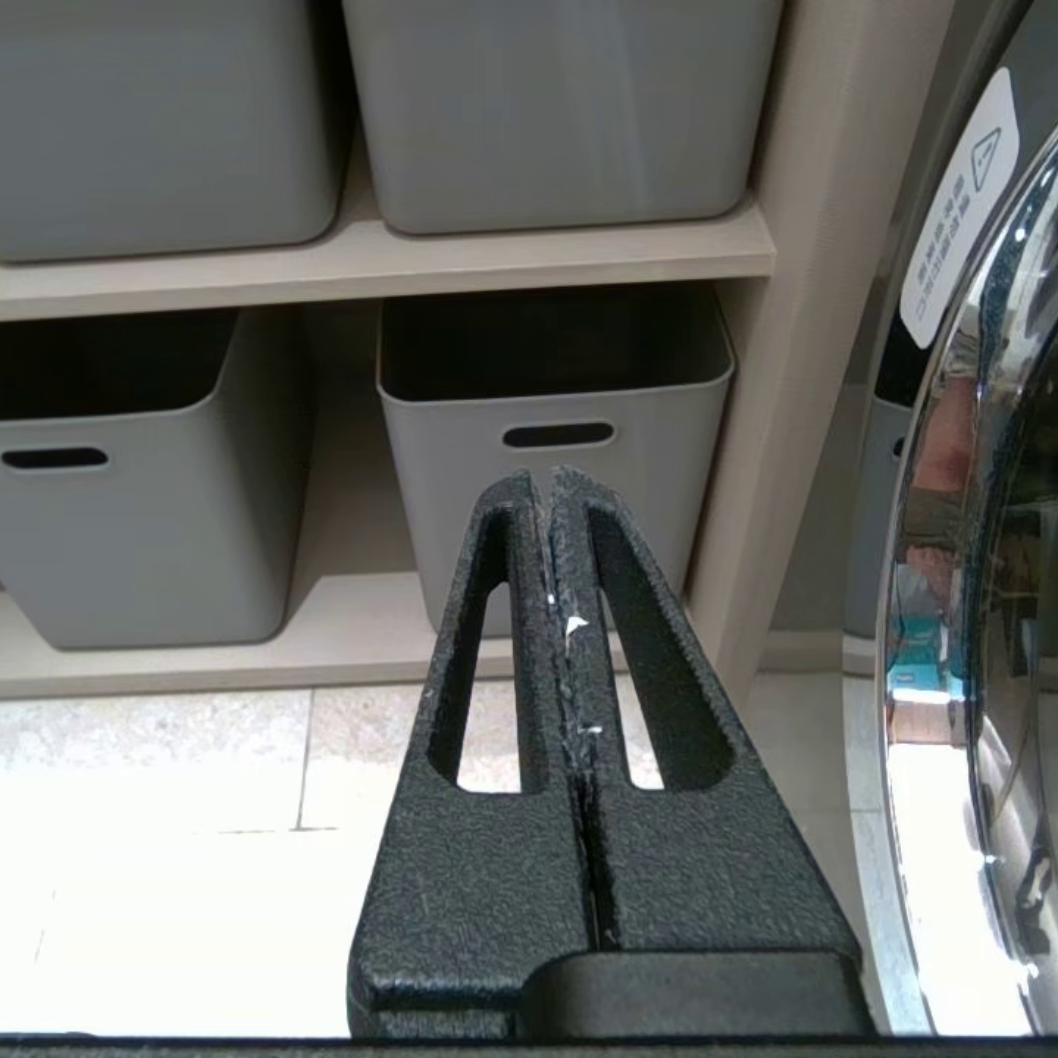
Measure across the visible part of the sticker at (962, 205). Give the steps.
Real span ≈ 8.7 cm
Edge pixels: (906, 325), (1013, 99)
Span in pixels = √((1013 − 906)² + (325 − 99)²) = 250 px
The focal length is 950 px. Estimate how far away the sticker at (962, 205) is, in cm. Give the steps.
Depth = focal length × real span / span in pixels = 950 × 8.7 / 250 = 33.1 cm
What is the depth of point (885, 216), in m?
0.486
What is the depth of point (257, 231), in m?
0.585
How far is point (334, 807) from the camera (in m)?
0.807
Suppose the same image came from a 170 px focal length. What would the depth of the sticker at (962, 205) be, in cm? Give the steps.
Depth = focal length × real span / span in pixels = 170 × 8.7 / 250 = 5.9 cm
